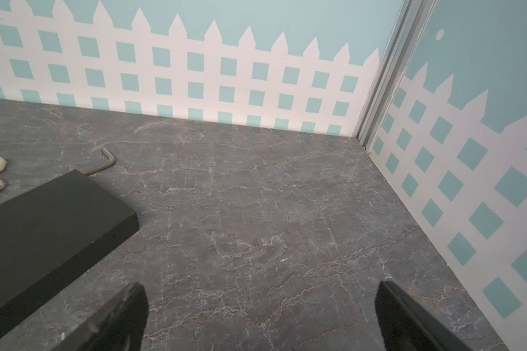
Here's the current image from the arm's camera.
If a scanner read this picture from top to bottom, which of the hex key at (110, 160) or the slab at (13, 239) would get scanned last?
1: the slab 2: the hex key
Answer:
1
If the gripper moved right, as seen from its wrist camera, would that carry it toward the slab at (13, 239)?
1: yes 2: no
Answer:
2
